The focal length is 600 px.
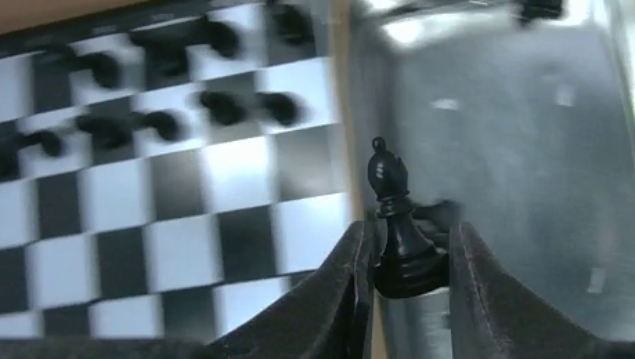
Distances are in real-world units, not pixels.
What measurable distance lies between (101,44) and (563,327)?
287 millimetres

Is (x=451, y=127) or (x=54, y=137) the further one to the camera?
(x=54, y=137)

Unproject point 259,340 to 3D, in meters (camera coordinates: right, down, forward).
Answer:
(-0.007, 0.021, 0.079)

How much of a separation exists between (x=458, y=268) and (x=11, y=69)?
0.293 metres

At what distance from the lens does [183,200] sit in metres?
0.291

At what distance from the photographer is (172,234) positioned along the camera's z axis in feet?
0.956

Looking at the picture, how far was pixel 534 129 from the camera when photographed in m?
0.254

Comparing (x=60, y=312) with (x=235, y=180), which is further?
(x=60, y=312)

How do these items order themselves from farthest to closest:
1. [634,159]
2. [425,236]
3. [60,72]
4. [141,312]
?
[60,72] > [141,312] > [634,159] > [425,236]

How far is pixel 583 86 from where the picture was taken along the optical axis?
0.816ft

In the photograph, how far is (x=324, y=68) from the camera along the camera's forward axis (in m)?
0.276

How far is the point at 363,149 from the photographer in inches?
10.51

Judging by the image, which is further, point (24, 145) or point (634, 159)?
point (24, 145)

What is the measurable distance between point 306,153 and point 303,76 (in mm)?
36

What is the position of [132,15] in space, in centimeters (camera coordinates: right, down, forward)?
(-8.9, -8.0, 31.2)

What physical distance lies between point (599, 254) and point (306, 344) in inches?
7.98

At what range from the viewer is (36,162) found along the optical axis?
31.9 centimetres

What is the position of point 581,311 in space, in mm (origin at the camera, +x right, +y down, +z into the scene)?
(111, 56, 240)

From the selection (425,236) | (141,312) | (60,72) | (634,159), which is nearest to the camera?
(425,236)

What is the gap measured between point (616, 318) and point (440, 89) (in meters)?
0.126

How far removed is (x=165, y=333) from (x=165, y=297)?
16 mm

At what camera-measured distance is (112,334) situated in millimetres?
296

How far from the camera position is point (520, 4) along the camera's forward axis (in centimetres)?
25.8
